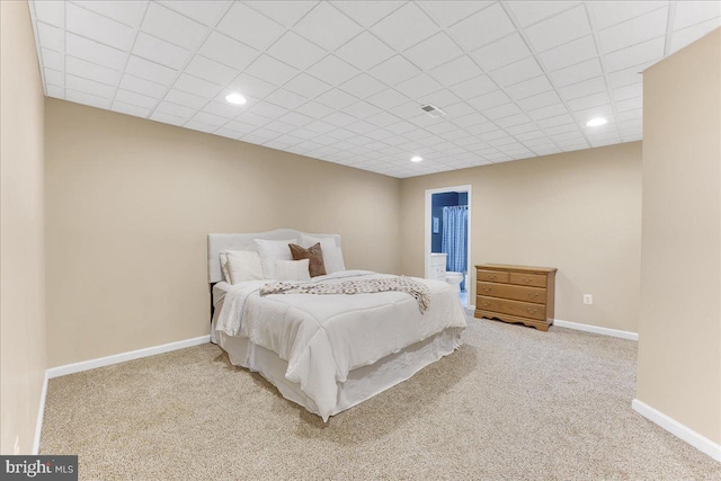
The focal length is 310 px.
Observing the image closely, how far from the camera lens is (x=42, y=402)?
7.00 feet

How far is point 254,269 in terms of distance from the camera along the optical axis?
3506 millimetres

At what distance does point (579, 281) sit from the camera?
4.15 meters

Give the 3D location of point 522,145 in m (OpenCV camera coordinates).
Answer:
(2.04, -1.19, 3.94)

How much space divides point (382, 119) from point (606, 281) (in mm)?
3458

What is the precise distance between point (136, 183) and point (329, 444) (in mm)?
2949

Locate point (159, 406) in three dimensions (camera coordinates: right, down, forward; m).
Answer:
(-1.42, 1.17, 2.21)

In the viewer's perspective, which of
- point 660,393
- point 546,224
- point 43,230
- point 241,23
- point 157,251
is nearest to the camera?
point 241,23

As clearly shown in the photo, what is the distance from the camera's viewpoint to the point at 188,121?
3184 millimetres

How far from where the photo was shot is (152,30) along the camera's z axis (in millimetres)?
1777

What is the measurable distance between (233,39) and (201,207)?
213 centimetres

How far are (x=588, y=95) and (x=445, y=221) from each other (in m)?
4.86

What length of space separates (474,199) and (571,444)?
3859mm

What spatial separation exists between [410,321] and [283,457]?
1.39 meters

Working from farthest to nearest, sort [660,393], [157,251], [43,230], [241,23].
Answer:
1. [157,251]
2. [43,230]
3. [660,393]
4. [241,23]

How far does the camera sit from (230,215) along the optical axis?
3.76m

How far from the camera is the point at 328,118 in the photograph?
3086 mm

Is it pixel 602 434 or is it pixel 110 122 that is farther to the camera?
pixel 110 122

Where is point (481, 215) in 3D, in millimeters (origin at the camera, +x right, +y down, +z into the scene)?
(1973, -404, 5090)

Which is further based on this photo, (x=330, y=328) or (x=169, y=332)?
(x=169, y=332)

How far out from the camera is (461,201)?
25.9ft

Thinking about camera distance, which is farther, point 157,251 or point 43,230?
point 157,251

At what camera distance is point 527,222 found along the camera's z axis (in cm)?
460
